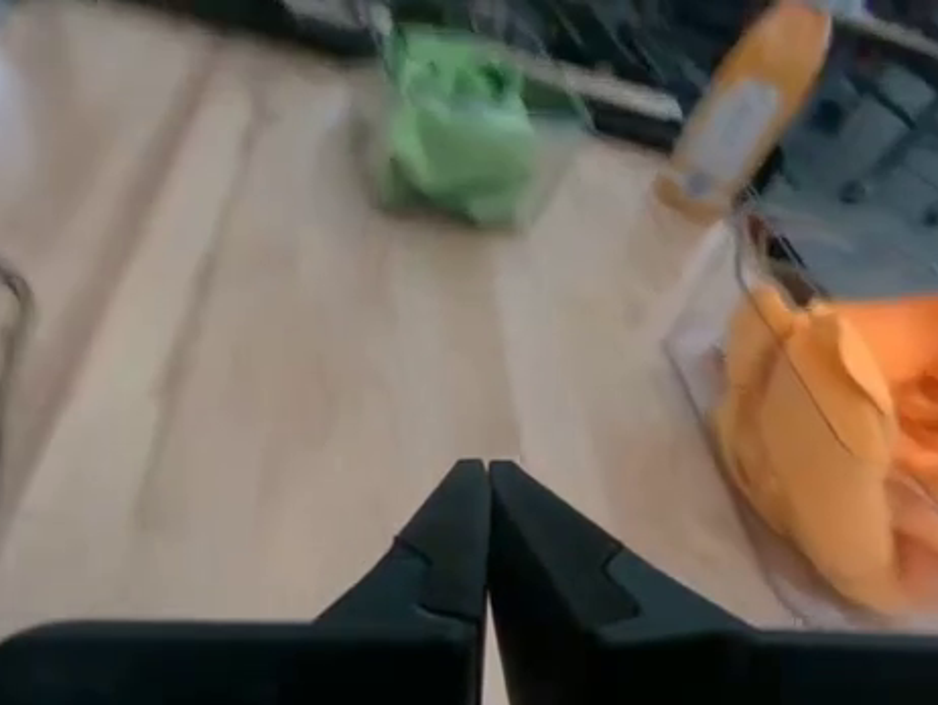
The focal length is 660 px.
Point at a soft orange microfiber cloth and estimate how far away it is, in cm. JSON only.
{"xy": [876, 399], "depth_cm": 31.5}
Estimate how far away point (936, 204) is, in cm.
338.6
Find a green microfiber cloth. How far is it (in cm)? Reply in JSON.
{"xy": [459, 133], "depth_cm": 46.1}
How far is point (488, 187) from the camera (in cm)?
48.9
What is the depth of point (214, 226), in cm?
42.4
